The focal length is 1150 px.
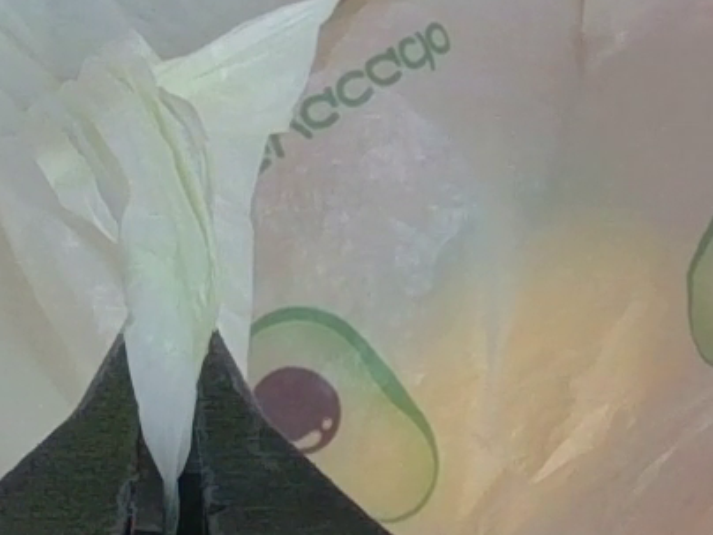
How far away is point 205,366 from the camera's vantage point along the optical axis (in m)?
0.121

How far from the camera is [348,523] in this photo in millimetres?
82

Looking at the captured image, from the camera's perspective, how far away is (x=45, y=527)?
0.079 m

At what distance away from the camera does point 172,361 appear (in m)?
0.117

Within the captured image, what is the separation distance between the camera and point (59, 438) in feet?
0.320
